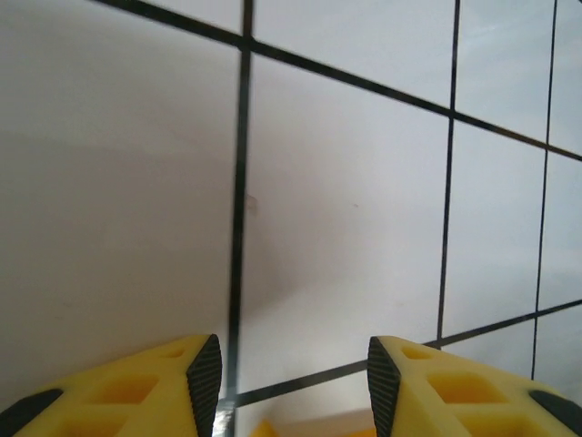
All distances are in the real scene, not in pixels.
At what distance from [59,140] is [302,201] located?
6.5cm

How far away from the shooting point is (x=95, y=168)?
7.9 cm

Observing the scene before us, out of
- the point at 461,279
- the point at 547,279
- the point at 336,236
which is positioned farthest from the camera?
the point at 547,279

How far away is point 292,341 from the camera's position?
112 millimetres

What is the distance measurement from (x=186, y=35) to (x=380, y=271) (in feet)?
0.323

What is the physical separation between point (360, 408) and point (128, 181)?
111 mm

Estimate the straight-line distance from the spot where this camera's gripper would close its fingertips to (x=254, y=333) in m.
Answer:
0.016

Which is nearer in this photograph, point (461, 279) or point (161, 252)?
point (161, 252)

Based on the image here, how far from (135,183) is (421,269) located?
11.4 cm

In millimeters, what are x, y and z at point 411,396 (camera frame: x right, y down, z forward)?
(22, 32, 66)

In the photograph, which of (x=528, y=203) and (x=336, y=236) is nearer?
(x=336, y=236)

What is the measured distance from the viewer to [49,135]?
7.4 cm

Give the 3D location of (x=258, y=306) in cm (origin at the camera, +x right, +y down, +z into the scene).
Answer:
(-0.9, 2.5, 10.5)

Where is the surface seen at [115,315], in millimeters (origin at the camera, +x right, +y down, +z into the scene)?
(-40, 22, 83)

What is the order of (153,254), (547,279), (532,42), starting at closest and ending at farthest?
1. (153,254)
2. (532,42)
3. (547,279)

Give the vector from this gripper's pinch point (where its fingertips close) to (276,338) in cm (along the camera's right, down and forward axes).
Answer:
(-0.5, 0.1, 1.5)

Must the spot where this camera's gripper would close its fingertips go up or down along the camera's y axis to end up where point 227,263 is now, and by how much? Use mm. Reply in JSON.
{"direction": "up", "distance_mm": 22}

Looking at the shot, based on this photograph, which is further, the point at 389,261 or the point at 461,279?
the point at 461,279

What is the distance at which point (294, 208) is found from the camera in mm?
110

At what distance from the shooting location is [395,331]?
5.50 inches

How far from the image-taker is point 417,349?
0.266ft

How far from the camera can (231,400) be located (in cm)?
10.1

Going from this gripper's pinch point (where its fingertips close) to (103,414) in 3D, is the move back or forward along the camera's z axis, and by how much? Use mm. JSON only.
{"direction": "back", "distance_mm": 35}

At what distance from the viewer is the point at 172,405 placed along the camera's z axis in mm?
64

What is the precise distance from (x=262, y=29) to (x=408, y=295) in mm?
109

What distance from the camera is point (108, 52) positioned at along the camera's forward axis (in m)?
0.080

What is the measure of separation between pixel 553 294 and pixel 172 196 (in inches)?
9.70
